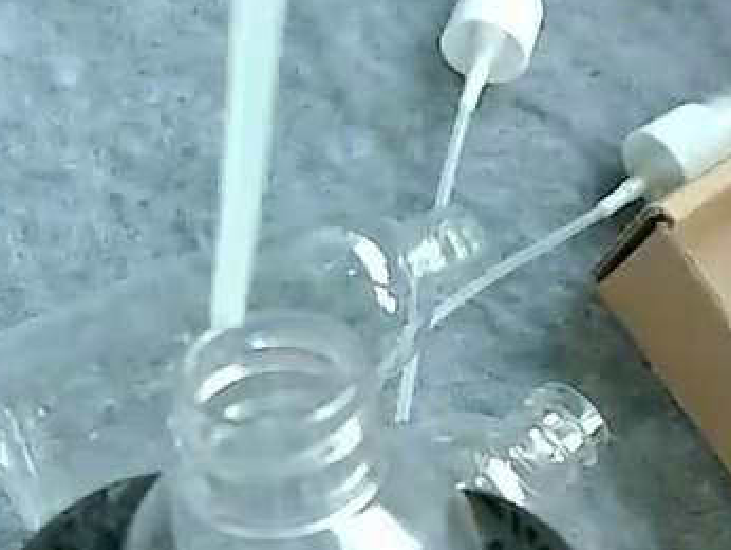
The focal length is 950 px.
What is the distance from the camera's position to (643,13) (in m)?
0.266

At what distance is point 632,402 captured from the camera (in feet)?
0.738

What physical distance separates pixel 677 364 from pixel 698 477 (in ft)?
0.092

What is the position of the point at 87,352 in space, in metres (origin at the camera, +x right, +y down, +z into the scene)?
(-0.063, 0.018, 0.215)

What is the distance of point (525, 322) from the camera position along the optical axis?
229 millimetres

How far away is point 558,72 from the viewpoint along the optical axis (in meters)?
0.256

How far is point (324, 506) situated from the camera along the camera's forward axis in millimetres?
109

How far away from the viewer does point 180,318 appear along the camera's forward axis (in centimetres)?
22.0

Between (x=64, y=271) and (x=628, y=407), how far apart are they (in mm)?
136

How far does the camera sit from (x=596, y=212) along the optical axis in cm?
23.2

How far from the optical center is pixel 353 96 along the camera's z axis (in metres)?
0.246

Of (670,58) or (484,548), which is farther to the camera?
(670,58)

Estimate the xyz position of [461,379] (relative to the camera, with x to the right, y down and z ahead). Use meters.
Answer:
(0.023, 0.025, 0.222)

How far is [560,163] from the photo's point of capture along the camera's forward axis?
0.246 meters

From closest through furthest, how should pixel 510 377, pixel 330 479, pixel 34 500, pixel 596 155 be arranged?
pixel 330 479, pixel 34 500, pixel 510 377, pixel 596 155

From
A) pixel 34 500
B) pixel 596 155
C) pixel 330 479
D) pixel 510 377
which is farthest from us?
pixel 596 155

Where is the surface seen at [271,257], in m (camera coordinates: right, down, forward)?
(-0.023, -0.004, 0.228)

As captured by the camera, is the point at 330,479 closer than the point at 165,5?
Yes

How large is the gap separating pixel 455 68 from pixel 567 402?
9.0 cm

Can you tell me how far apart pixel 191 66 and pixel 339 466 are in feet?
0.523

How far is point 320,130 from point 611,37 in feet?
0.276

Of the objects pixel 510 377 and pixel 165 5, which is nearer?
pixel 510 377

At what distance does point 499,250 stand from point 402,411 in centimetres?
4.8
